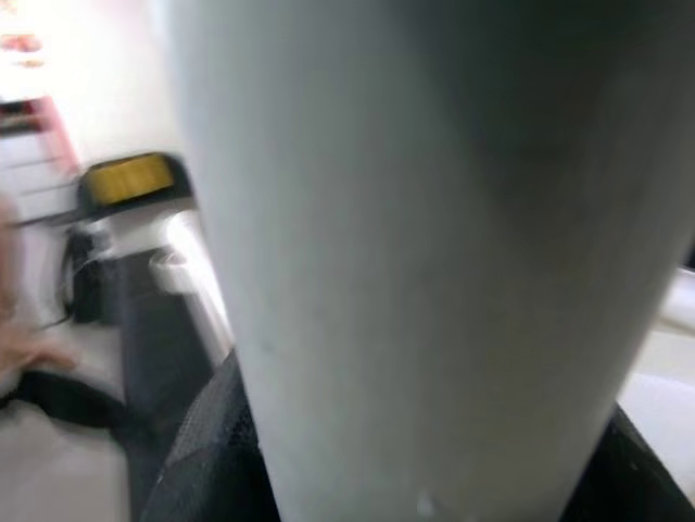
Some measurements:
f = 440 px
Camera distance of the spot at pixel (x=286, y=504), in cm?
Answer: It's 6.5 centimeters away.
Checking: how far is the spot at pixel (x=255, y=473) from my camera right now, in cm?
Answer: About 6.4 centimeters from the camera.
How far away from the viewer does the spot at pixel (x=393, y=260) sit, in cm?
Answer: Maybe 4.5 centimeters.
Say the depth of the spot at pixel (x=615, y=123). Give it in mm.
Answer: Depth: 40 millimeters.
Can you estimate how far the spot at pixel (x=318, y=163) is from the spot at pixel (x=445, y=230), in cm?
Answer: It comes to 1.4 centimeters.
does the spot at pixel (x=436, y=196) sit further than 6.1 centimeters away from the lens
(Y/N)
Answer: N.
